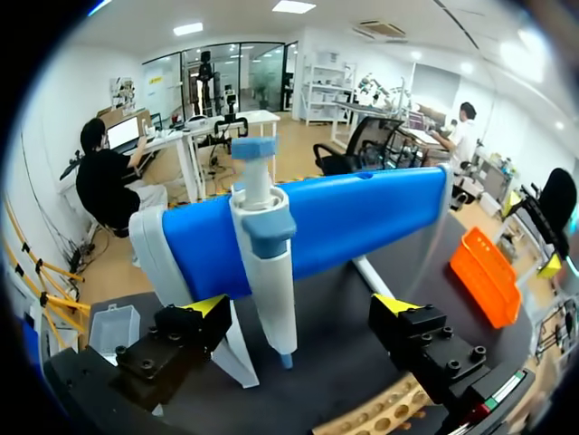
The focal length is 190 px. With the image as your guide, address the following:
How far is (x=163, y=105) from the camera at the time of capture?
11.150ft

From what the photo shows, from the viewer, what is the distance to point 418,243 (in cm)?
45.2

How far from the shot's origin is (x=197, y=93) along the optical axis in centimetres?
195.4

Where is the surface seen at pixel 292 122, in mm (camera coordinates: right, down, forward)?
(-139, -2371, 3952)

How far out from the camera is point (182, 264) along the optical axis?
9.5 cm

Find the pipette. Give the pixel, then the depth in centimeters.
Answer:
(263,254), 7.5 centimeters

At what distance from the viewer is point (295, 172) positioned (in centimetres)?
223.2

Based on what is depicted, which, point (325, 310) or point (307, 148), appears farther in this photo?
point (307, 148)

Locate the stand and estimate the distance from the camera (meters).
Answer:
[361, 227], 0.140 meters

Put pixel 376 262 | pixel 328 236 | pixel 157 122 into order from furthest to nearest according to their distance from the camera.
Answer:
pixel 157 122
pixel 376 262
pixel 328 236

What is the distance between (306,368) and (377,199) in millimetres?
270

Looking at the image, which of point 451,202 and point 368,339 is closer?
point 368,339

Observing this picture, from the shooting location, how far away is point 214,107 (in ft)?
7.315

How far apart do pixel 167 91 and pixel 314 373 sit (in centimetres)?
592.8

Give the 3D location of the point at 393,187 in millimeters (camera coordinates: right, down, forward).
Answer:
(75, -31, 137)

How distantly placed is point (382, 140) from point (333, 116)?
137.10 inches

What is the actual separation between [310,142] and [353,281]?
10.079 ft

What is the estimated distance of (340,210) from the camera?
0.126 metres

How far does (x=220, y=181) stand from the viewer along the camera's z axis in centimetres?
202.5
